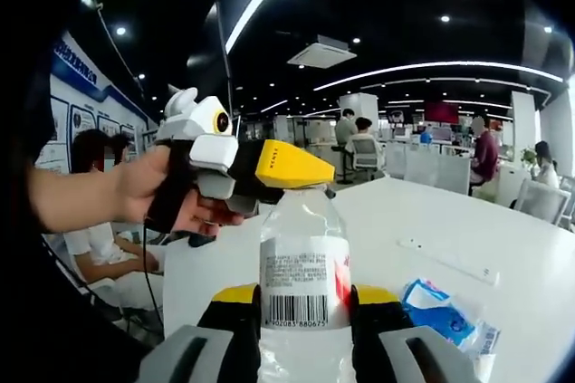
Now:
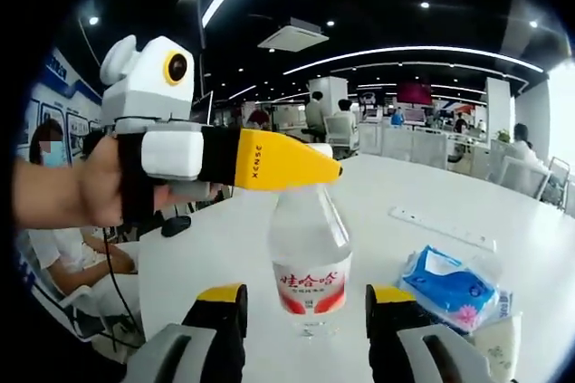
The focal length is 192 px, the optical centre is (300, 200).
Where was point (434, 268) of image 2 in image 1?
[417, 302]
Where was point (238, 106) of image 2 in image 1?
[270, 119]
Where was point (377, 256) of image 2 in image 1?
[376, 283]
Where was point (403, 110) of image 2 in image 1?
[431, 128]
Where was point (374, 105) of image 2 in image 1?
[403, 123]
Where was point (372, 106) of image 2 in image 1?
[401, 124]
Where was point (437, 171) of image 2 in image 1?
[455, 196]
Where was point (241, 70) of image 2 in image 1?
[272, 84]
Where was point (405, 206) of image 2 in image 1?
[415, 235]
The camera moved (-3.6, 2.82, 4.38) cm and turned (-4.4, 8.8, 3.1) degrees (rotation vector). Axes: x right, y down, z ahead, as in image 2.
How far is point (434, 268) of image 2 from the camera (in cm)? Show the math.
Same point in image 1: (417, 302)
Lens distortion: too large to triangulate
Depth by eye ≈ 18.9 cm
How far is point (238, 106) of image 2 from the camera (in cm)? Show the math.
Same point in image 1: (270, 119)
Lens distortion: too large to triangulate
Depth by eye ≈ 506.6 cm
